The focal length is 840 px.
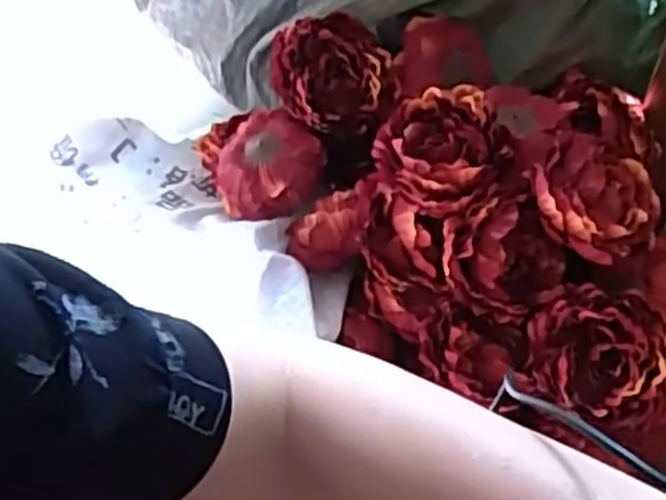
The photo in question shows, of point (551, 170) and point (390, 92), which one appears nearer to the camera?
point (551, 170)

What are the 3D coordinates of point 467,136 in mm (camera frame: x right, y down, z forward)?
(109, -91, 686)

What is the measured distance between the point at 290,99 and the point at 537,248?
11.27 inches

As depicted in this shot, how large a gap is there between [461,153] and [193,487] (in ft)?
1.505

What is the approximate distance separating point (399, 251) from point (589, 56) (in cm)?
35.7

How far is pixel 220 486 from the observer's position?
0.936ft

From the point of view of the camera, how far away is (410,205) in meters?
0.705

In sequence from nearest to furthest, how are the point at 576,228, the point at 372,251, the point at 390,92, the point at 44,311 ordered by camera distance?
the point at 44,311 < the point at 576,228 < the point at 372,251 < the point at 390,92

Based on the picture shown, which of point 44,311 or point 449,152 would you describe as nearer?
point 44,311

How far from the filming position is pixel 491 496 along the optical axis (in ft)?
0.888

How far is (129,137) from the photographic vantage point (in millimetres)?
976

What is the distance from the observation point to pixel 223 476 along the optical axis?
0.285 meters

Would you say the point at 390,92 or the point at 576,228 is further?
the point at 390,92

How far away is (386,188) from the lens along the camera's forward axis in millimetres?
706

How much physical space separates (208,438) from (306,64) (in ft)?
1.952

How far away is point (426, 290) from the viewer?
0.733 meters

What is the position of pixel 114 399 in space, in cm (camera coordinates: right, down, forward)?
(-6.6, 4.6, 25.8)

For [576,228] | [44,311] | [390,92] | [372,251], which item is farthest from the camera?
[390,92]

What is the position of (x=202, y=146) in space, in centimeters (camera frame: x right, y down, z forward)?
(-14.0, -11.0, 93.0)

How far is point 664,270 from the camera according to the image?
2.201 feet

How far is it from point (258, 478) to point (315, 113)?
580 millimetres

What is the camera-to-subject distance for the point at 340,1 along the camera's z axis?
84.0 cm

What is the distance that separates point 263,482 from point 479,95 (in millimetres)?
481
